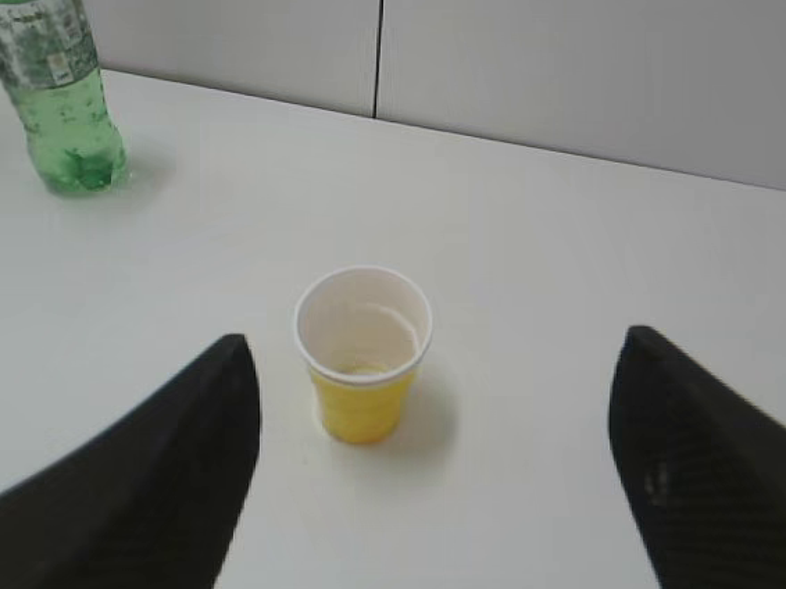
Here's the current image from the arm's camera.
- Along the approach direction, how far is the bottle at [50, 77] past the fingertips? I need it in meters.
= 0.321
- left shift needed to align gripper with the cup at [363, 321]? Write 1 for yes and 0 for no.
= 1
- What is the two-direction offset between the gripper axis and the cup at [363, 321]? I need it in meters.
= 0.039 left and 0.120 down
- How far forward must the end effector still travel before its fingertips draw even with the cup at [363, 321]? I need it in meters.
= 0.227
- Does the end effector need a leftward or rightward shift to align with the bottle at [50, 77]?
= left
